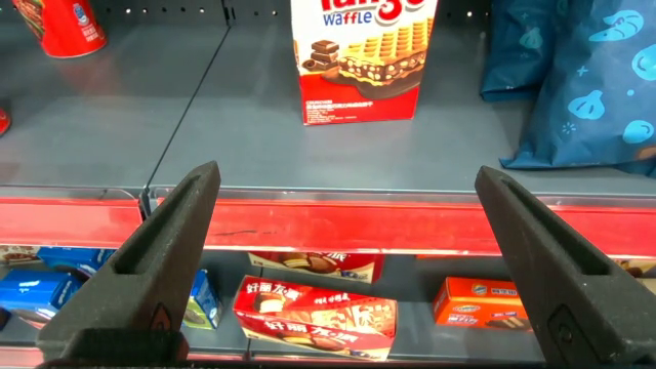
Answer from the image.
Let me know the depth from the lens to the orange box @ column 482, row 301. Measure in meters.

approx. 0.519 m

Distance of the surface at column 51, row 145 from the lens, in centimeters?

approx. 28.5 cm

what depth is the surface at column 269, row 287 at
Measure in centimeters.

approx. 52.1 cm

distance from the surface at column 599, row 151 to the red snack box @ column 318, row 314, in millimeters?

approx. 400 mm

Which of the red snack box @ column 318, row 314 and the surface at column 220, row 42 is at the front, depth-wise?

the surface at column 220, row 42

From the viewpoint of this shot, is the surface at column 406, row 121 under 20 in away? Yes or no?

yes

